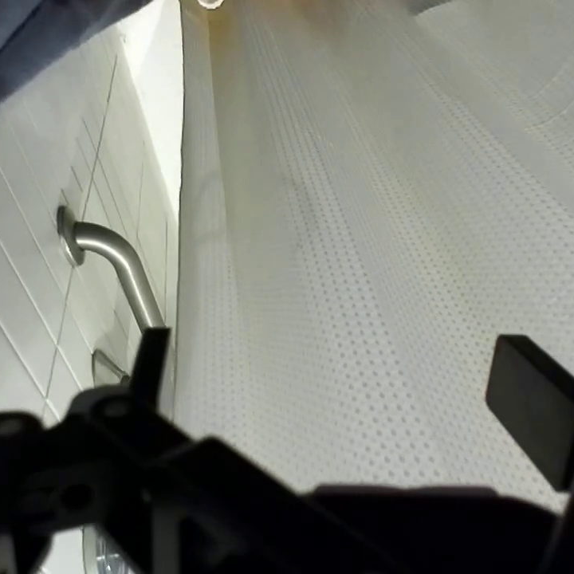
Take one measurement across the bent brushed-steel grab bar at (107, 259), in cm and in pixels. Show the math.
Physical span ~ 20.9 cm
Endpoints: (56, 210), (159, 310)
Apparent span = sqrt((159 - 56)**2 + (310 - 210)**2) = 144 px
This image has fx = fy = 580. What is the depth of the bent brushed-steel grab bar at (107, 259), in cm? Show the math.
Distance = focal length * physical span / apparent span = 580 * 20.9 / 144 = 84.2 cm
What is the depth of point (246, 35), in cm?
93.3
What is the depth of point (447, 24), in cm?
93.5
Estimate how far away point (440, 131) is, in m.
0.640
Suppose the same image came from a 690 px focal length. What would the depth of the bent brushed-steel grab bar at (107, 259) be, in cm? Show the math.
Distance = focal length * physical span / apparent span = 690 * 20.9 / 144 = 100.1 cm
